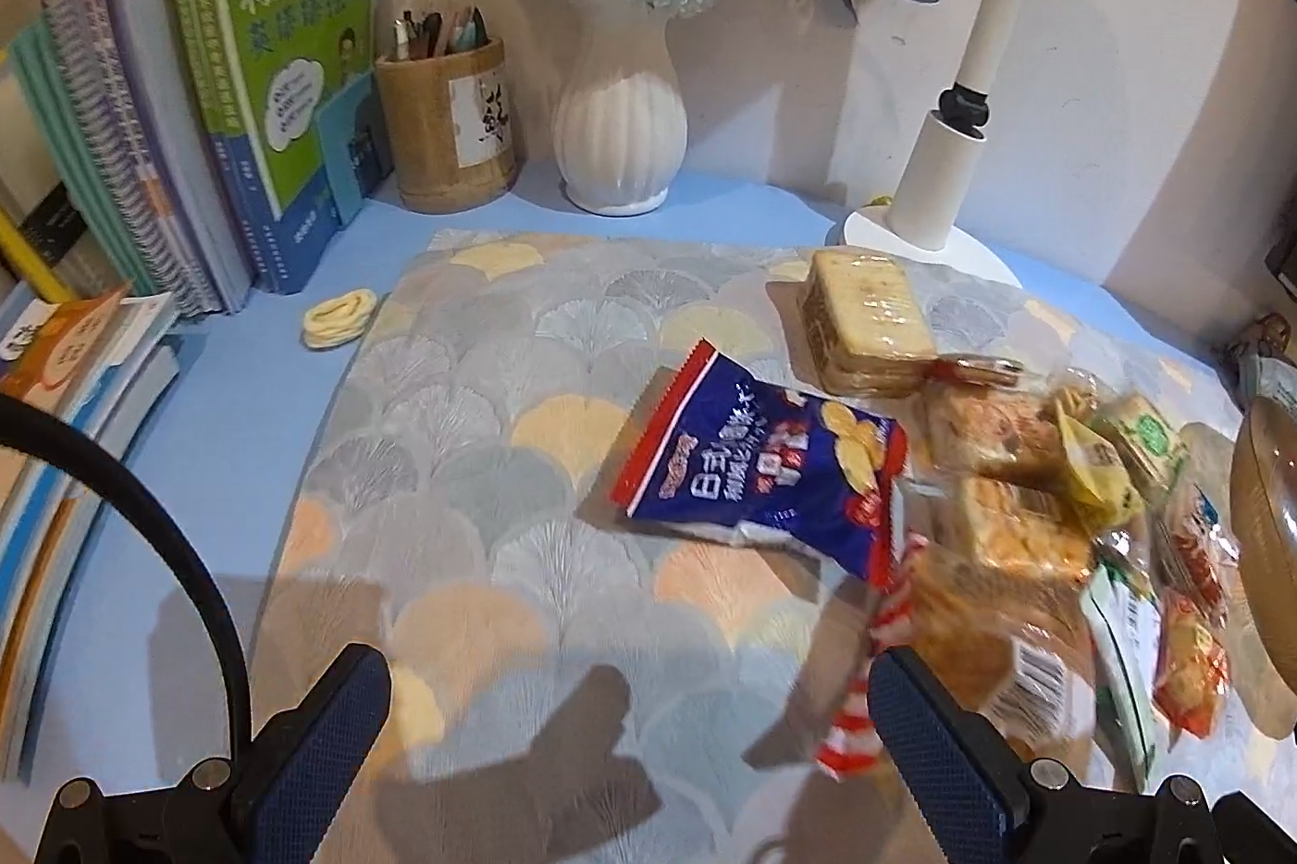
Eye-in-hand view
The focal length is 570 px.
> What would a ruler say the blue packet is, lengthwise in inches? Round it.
About 4 inches
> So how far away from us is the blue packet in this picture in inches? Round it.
About 8 inches
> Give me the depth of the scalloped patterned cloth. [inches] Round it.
About 7 inches
